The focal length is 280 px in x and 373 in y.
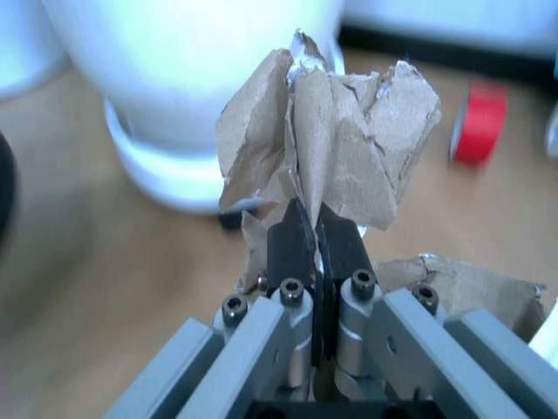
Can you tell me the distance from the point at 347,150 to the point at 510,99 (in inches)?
27.61

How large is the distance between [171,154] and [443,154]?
1.592 feet

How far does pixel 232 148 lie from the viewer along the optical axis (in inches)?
5.55

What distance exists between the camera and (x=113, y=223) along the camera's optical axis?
487mm

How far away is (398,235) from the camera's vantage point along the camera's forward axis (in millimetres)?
441

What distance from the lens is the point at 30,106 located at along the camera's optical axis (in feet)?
2.342

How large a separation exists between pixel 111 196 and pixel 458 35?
76.4cm

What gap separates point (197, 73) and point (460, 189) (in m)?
0.451

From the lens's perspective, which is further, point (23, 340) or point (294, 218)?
point (23, 340)

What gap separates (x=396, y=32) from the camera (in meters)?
0.668

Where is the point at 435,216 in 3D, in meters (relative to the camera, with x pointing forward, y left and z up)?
(0.457, -0.259, -0.004)

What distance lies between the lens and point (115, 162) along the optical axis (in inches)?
22.62

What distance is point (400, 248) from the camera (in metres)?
0.429

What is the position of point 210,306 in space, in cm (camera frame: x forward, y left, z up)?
(39.5, 9.3, -9.9)

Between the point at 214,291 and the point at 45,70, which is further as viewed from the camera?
the point at 45,70

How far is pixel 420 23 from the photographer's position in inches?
24.95

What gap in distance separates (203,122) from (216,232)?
16.8 centimetres

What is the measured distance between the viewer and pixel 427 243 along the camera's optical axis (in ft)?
1.408

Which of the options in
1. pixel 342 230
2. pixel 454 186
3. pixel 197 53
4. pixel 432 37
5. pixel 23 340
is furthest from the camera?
pixel 432 37

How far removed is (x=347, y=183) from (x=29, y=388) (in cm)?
44.4

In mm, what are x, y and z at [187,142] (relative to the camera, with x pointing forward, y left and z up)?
(366, 117, 68)

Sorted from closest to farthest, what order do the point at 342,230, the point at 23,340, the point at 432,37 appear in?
the point at 342,230 < the point at 23,340 < the point at 432,37

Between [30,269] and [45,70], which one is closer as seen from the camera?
[30,269]
